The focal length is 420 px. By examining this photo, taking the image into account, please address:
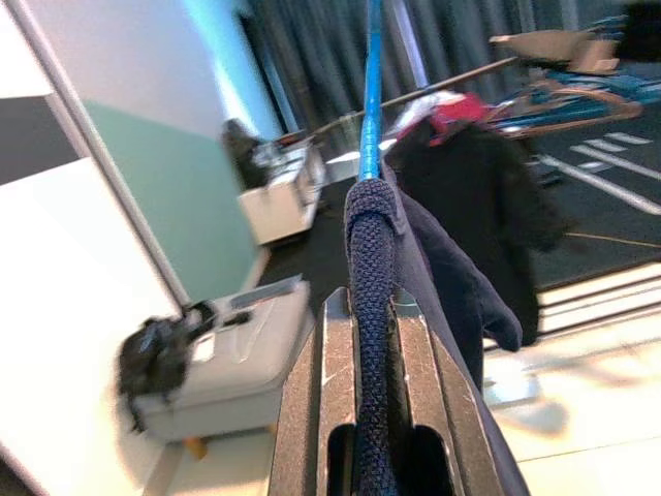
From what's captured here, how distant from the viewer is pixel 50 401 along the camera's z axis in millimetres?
939

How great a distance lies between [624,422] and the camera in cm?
98.5

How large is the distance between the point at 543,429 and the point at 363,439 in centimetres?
115.6

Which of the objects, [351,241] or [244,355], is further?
[244,355]

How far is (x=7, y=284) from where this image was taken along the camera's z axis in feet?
3.088

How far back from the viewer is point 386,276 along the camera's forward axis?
0.092m

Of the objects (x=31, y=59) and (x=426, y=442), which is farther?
(x=31, y=59)

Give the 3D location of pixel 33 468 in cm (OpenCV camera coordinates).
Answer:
(-63.0, 46.6, 86.8)

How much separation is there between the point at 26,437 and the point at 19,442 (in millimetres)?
15

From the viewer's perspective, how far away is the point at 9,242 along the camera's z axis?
977 mm

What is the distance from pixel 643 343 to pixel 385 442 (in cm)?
143.0

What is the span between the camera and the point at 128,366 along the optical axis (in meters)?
1.059

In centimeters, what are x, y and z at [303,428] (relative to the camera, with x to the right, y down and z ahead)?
(-0.5, 2.9, 6.6)

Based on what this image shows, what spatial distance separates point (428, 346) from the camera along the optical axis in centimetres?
7.6

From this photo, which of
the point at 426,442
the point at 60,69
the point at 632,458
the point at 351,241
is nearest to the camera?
the point at 426,442

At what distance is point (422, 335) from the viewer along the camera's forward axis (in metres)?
0.078

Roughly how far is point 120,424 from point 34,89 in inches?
38.78

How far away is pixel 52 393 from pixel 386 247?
3.707ft

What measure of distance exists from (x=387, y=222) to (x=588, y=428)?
1.165 m

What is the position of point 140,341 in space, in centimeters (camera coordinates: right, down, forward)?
(-51.2, 25.2, 110.0)

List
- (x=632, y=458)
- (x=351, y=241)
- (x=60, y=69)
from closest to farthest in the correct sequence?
(x=351, y=241) < (x=632, y=458) < (x=60, y=69)

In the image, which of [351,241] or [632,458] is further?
[632,458]

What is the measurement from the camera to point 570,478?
2.930 feet
